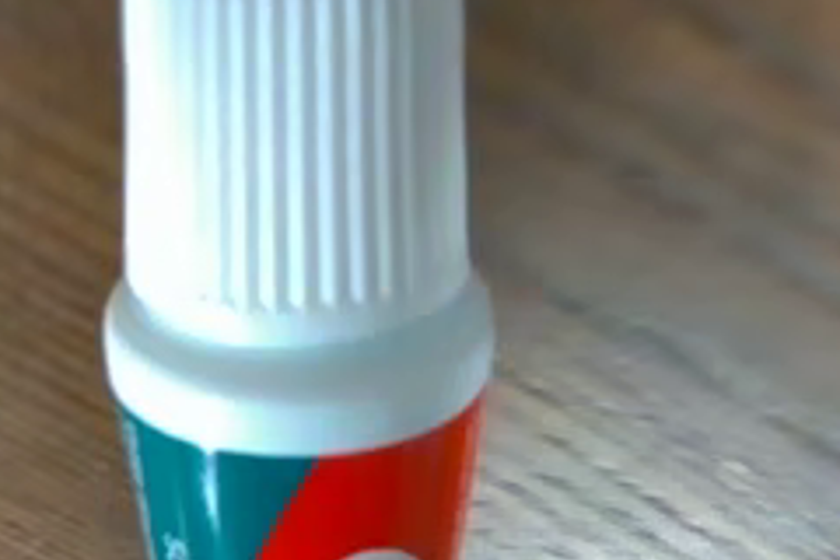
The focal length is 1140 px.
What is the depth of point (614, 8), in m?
0.073
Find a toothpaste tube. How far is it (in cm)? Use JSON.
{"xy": [299, 306], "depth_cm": 5.5}
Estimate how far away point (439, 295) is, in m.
0.057
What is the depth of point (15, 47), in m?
0.075
